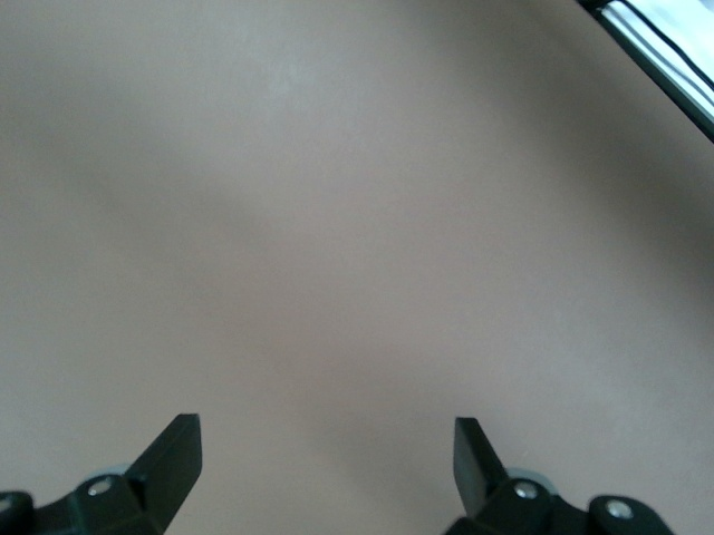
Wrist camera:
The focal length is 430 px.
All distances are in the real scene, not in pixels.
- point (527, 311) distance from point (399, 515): 24.6 centimetres
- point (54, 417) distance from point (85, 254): 17.7 centimetres
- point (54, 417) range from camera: 44.9 centimetres
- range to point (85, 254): 43.5 centimetres
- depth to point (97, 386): 44.5 centimetres
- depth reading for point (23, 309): 44.1 centimetres
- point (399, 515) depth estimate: 44.1 centimetres
